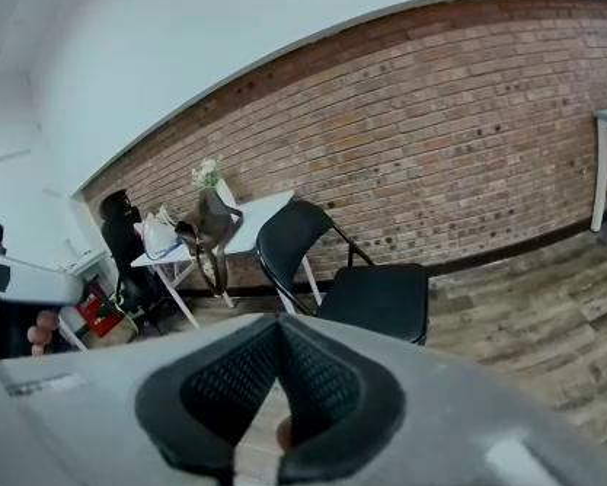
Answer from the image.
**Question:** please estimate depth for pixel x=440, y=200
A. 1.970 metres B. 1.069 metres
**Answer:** B.

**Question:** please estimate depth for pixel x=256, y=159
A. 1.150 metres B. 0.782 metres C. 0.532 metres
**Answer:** A.

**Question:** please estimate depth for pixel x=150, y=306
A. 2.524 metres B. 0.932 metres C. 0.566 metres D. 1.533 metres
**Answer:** D.

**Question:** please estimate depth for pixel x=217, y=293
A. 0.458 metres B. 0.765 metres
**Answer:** B.

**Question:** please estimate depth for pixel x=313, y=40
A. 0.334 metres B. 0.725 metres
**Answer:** B.

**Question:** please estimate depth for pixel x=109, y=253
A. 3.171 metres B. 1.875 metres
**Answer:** B.

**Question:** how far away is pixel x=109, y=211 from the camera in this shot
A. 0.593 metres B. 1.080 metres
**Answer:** B.

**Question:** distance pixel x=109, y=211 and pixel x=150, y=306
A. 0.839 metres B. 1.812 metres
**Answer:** A.

